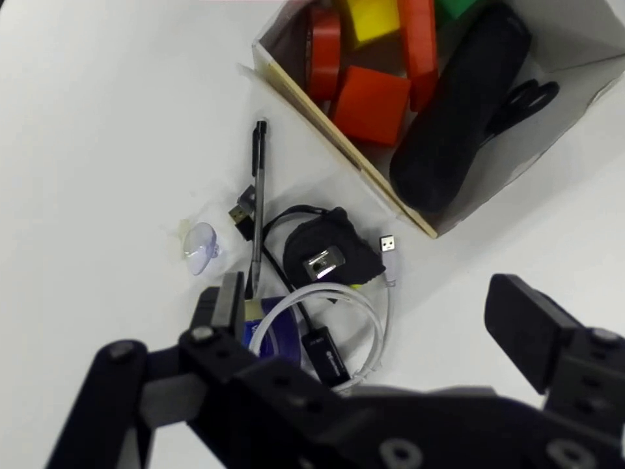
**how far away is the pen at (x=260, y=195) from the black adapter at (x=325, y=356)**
About 159 millimeters.

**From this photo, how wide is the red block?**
About 51 millimeters.

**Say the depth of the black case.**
About 302 millimeters.

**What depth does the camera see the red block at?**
About 326 millimeters.

